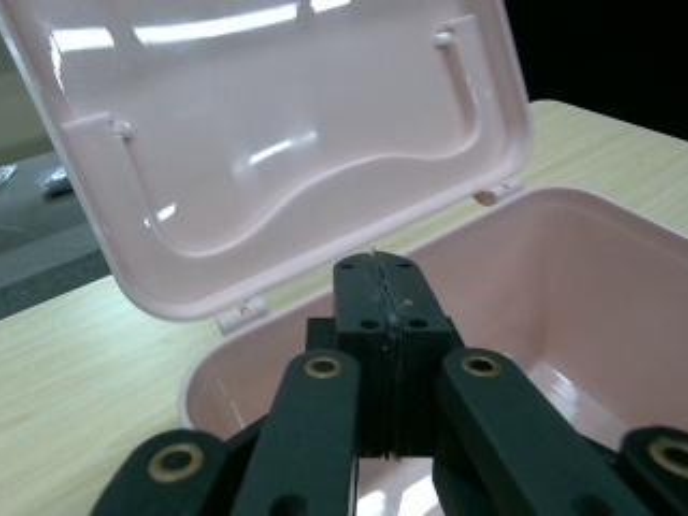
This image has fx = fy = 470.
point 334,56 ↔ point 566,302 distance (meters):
0.191
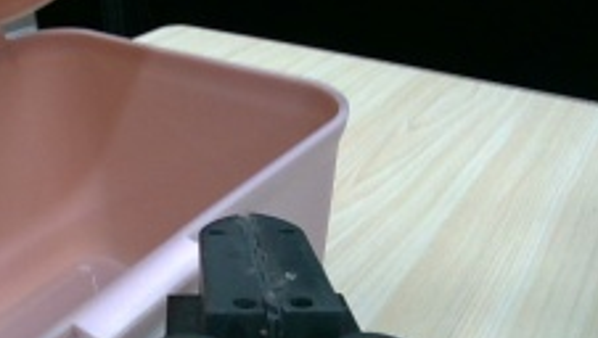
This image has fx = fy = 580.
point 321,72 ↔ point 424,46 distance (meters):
0.626
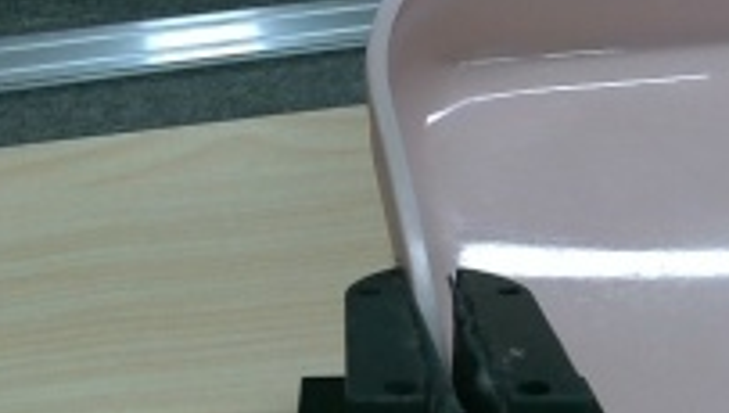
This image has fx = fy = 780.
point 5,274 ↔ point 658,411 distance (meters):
0.196
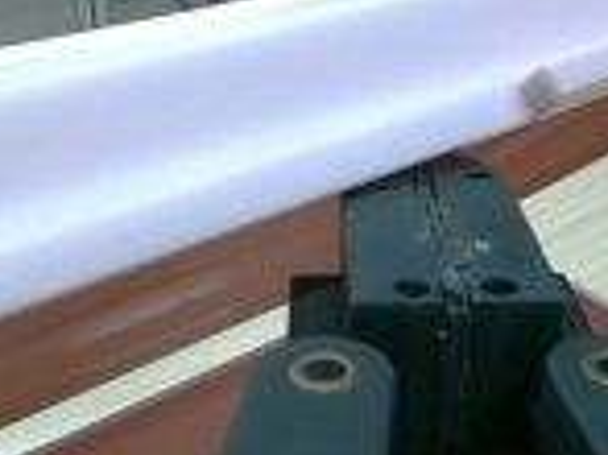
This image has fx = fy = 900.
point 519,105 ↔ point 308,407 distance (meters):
0.057
